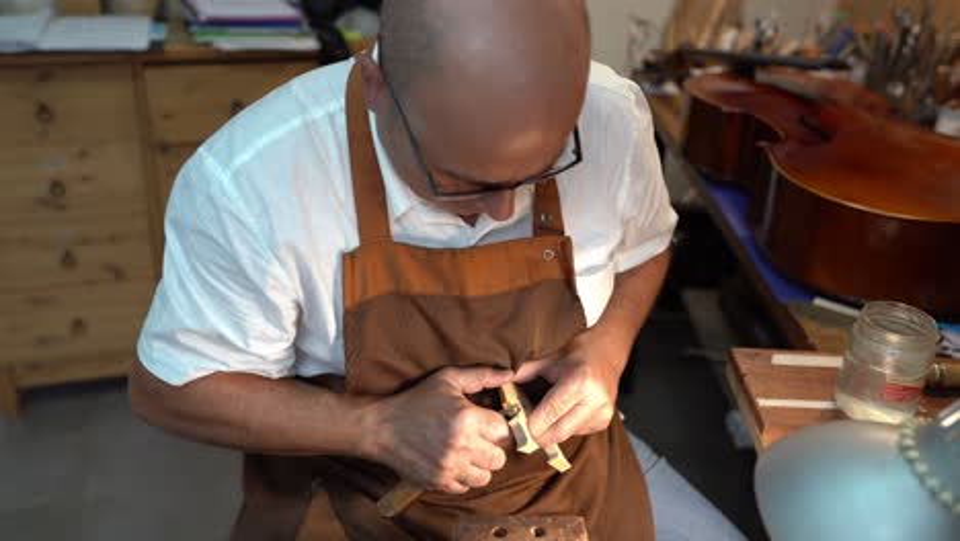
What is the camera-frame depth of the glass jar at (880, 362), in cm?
98.0
